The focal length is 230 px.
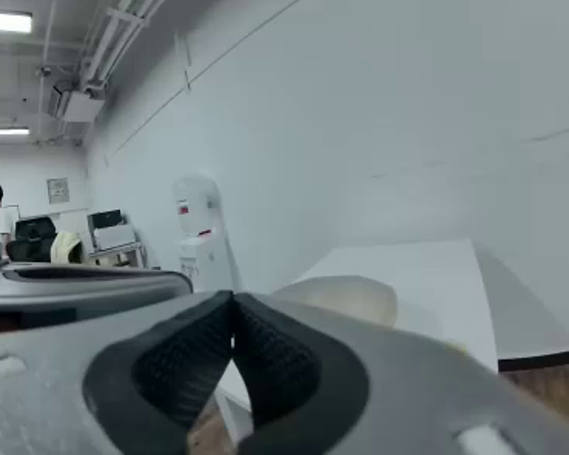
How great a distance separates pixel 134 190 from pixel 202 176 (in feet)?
4.81

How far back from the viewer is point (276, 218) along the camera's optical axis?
5.052ft

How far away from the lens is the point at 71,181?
141.28 inches

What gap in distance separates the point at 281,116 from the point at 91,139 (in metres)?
4.32

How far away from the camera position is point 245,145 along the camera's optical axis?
1540 millimetres

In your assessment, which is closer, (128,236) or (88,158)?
(128,236)

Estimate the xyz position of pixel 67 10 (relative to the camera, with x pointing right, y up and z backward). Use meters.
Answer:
(-2.254, 2.292, -1.104)

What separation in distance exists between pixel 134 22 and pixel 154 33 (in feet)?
2.40

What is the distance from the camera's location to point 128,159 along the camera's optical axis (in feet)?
8.31

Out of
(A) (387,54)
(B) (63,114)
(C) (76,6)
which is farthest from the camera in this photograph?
(B) (63,114)

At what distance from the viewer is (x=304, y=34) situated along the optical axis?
44.48 inches

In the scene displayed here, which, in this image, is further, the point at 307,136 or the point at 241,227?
the point at 241,227

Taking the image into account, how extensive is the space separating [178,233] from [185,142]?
90.7cm

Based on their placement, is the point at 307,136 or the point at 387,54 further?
the point at 307,136

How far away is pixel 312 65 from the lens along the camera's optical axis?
116.9 centimetres

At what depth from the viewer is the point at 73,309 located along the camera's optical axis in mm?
71

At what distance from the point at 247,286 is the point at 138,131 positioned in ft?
7.28

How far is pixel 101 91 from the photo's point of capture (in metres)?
2.35

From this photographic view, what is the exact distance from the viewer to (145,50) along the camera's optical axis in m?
1.95

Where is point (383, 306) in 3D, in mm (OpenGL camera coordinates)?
(237, -190, -569)

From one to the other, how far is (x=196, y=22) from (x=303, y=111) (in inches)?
57.37

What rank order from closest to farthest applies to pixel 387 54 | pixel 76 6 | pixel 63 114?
pixel 387 54
pixel 76 6
pixel 63 114

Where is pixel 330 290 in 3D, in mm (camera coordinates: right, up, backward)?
(133, -180, -689)
